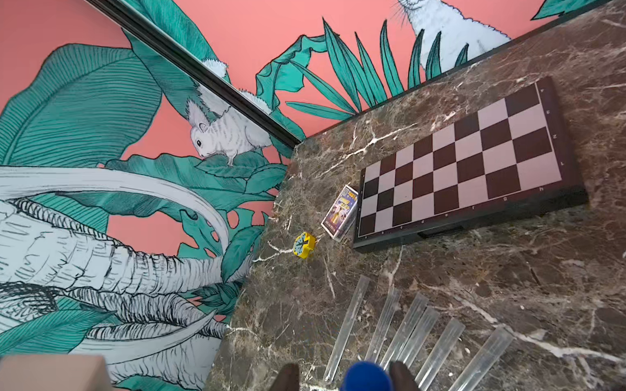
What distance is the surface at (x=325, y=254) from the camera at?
51.3cm
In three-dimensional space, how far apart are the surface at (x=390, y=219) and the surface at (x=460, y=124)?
15.3cm
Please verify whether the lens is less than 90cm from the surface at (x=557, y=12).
Yes
